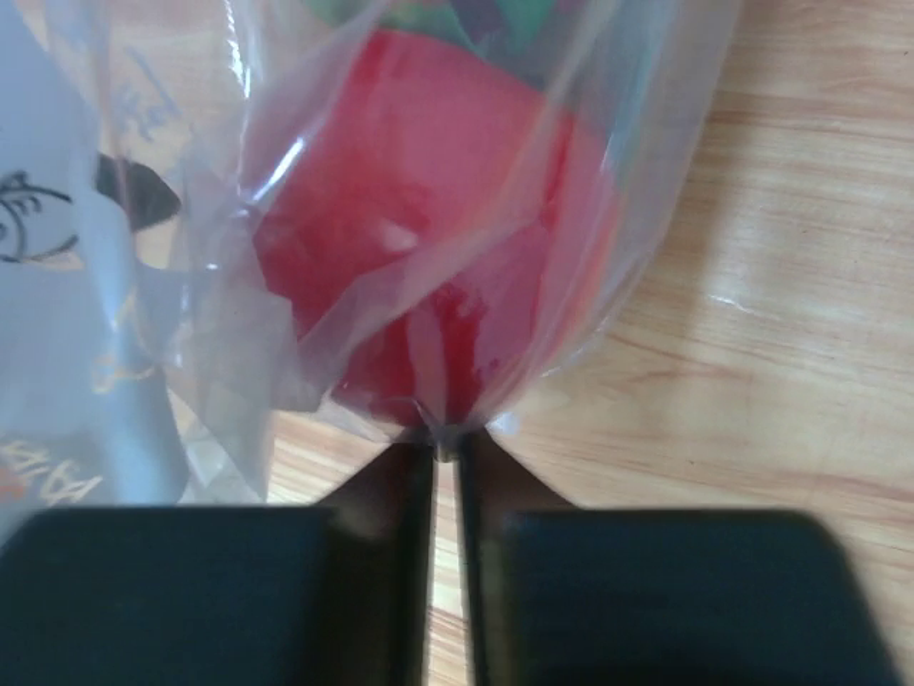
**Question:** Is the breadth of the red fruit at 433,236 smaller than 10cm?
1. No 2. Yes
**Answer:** 2. Yes

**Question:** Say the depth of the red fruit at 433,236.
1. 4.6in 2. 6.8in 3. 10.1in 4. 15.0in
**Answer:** 1. 4.6in

